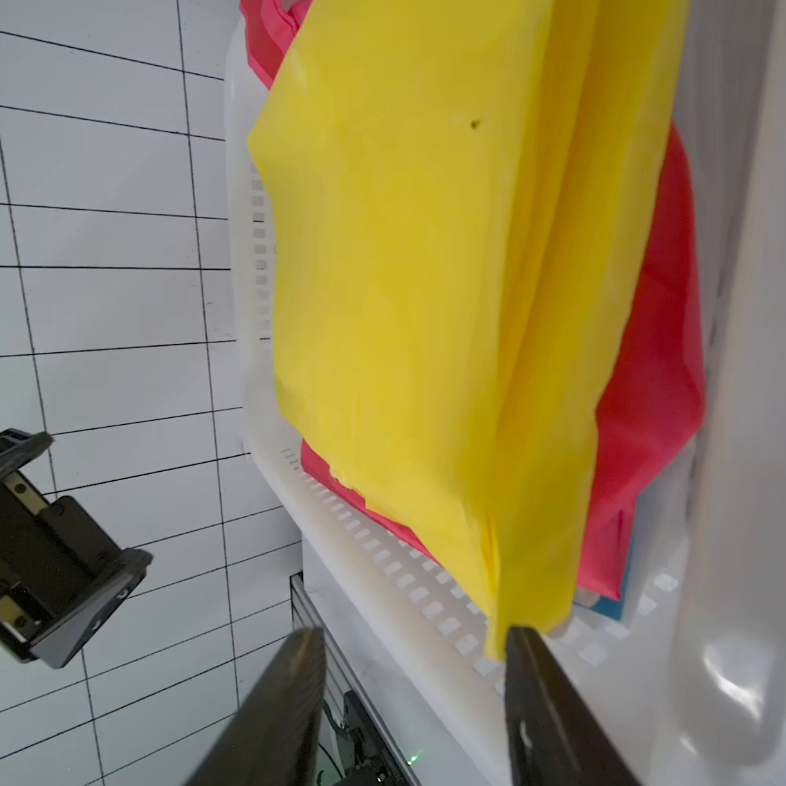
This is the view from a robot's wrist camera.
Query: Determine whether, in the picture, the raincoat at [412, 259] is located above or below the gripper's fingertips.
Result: above
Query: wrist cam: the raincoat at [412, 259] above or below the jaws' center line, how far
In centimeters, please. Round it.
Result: 6 cm up
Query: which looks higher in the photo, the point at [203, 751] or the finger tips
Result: the finger tips
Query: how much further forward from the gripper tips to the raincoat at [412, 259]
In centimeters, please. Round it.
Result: 7 cm
